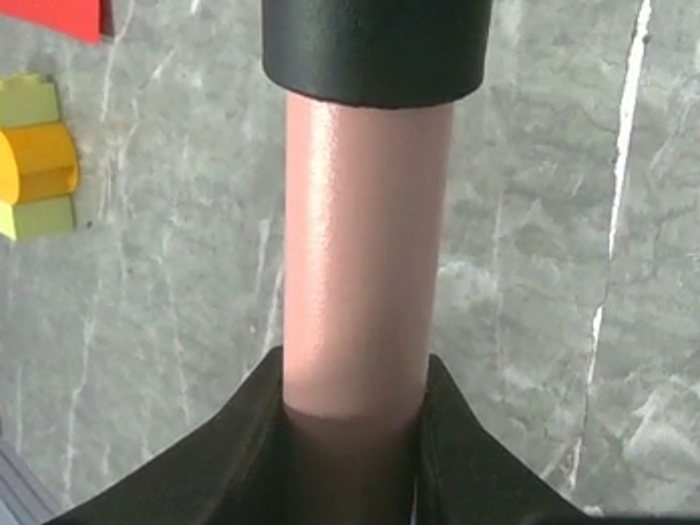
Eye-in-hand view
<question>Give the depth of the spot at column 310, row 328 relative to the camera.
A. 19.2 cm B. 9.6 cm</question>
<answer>B.</answer>
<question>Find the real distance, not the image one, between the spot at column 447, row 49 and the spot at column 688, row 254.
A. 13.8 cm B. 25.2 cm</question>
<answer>A.</answer>
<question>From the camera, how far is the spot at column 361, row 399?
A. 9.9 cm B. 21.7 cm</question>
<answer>A.</answer>
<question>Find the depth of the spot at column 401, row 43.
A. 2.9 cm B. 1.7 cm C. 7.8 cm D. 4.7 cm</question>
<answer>C.</answer>
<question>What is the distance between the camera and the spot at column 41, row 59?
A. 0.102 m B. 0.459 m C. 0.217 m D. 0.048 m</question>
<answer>B.</answer>
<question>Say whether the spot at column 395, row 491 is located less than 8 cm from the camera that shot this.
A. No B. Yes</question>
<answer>A.</answer>
